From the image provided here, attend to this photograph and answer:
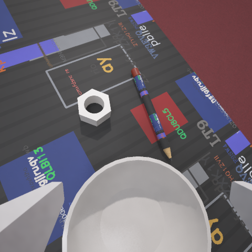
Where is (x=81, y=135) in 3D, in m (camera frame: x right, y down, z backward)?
(-0.047, 0.010, -0.176)

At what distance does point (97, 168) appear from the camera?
16.8cm

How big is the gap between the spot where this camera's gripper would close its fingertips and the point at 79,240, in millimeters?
87

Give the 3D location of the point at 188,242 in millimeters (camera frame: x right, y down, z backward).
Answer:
(53, 99, -141)

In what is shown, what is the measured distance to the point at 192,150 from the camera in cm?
18.9

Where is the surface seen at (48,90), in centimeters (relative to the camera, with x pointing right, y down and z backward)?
(-8.6, -4.0, -18.7)

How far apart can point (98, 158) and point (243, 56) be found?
4.756 ft

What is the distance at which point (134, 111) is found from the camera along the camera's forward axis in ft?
0.637

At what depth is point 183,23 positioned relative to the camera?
121.2cm

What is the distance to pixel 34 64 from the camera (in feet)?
0.640

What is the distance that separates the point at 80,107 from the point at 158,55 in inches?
5.29

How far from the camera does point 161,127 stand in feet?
0.600

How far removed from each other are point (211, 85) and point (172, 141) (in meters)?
1.037

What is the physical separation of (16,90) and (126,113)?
0.122 metres

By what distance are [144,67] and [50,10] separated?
0.150 metres

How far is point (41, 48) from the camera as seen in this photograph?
20.3 cm

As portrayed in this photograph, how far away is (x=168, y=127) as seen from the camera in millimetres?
194

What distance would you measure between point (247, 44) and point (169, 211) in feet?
5.101

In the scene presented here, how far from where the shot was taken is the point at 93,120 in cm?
16.7
